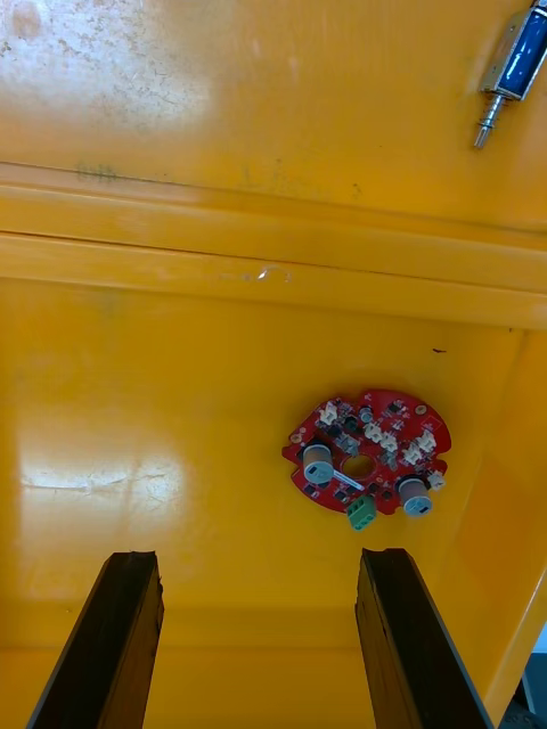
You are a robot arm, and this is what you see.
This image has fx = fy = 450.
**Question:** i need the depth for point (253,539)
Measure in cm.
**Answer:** That's 28.5 cm.

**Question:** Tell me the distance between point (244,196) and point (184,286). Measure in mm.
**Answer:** Roughly 72 mm.

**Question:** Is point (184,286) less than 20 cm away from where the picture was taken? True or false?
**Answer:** true

